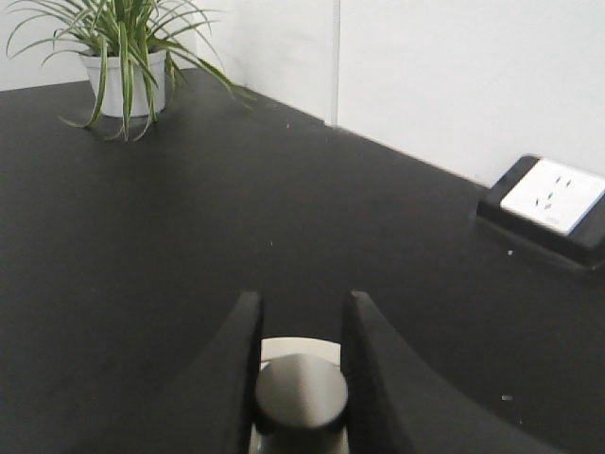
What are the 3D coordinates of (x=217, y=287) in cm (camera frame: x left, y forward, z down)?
(8.5, 48.1, 7.8)

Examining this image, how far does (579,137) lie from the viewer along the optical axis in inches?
21.69

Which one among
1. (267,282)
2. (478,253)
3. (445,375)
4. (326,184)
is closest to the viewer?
(445,375)

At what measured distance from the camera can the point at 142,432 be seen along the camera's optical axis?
68mm

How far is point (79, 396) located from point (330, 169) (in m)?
0.49

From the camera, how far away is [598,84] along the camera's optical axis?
0.52 meters

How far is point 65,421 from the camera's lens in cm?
34.0

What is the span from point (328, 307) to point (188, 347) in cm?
13.2

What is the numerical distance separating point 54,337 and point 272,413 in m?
0.39

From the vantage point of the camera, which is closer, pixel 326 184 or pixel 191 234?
pixel 191 234

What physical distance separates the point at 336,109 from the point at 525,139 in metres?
0.41

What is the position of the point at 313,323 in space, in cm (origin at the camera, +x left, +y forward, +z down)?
(-1.1, 42.7, 10.2)

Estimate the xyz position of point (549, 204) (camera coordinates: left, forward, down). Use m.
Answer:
(-0.281, 0.535, -0.008)

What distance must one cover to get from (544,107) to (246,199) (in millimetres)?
399

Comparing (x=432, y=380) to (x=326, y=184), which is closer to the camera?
(x=432, y=380)

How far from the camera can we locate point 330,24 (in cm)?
89.0

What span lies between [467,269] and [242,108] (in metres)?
0.72

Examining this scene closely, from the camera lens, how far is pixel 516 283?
1.555ft

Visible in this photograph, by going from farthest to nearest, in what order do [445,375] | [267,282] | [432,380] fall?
[267,282] > [445,375] > [432,380]

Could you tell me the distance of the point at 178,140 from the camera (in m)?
0.89

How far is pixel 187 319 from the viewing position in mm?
437

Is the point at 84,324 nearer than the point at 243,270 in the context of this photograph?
Yes

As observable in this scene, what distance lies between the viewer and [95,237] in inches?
22.56
